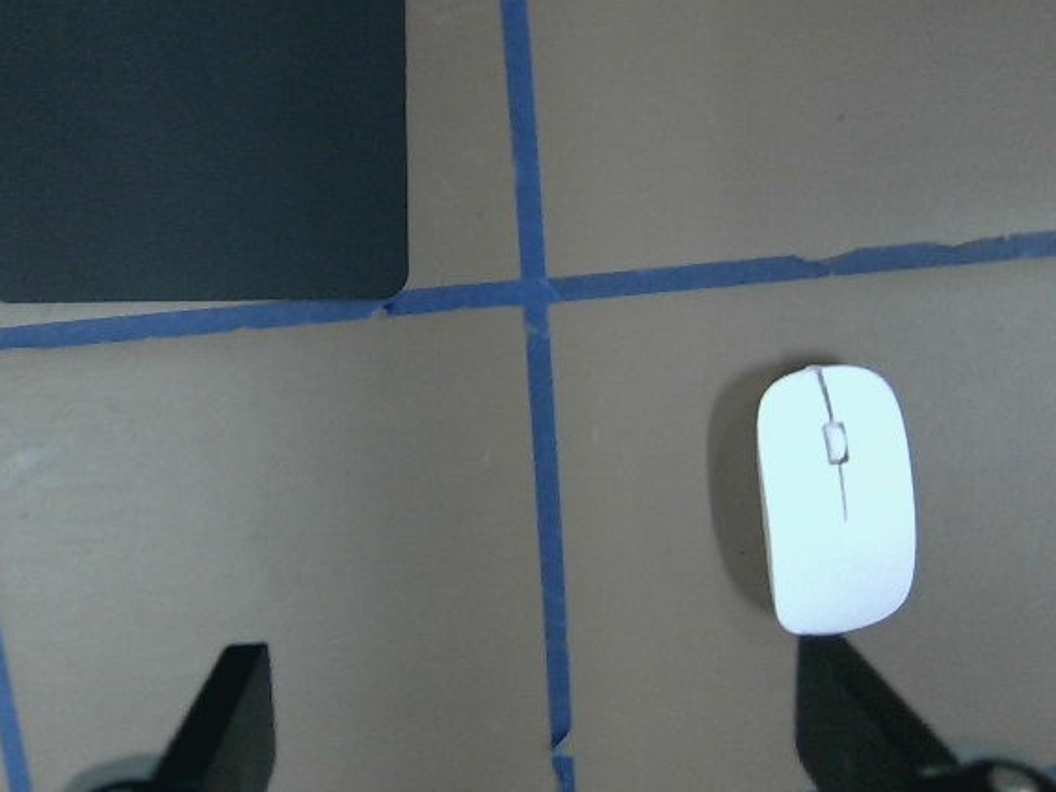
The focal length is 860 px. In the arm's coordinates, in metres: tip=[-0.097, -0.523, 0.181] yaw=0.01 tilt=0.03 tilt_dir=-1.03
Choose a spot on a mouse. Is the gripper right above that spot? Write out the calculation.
Mouse: at (835, 458)
Spot straight below the gripper: (488, 425)
Gap right in the image: about 0.130 m
Gap up in the image: about -0.010 m
Image right, in the arm's axes = (cos(yaw), sin(yaw)) = (cos(0.01), sin(0.01)) = (1.000, 0.010)
Image up, in the arm's axes = (-sin(yaw), cos(yaw)) = (-0.010, 1.000)
Move = gap right * image right + gap up * image up = 0.130 * (1.000, 0.010) + (-0.010) * (-0.010, 1.000) = (0.130, -0.009) m
Goal = tip + move = (-0.097, -0.523) + (0.130, -0.009) = (0.033, -0.532) m
Distance to move = sqrt(0.130^2 + (-0.009)^2) = 0.130 m
Lined up (within 0.02 m)? 0.130 >= 0.02, so no
